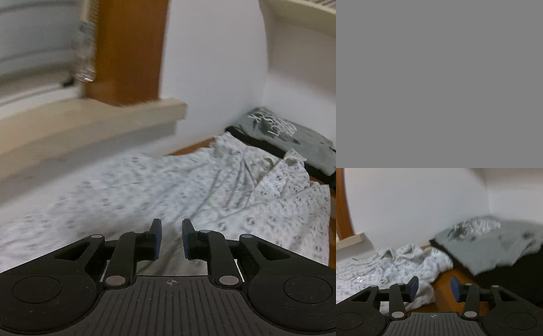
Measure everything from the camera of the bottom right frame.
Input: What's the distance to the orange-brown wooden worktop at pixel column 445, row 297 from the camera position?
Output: Roughly 19.3cm
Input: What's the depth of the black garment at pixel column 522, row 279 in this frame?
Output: Roughly 15.1cm
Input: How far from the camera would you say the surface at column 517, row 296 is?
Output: Roughly 7.0cm
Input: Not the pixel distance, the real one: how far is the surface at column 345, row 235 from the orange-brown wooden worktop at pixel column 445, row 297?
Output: Roughly 41.4cm
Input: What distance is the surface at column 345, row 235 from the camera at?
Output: Roughly 36.0cm
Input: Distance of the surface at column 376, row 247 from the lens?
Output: Roughly 42.4cm
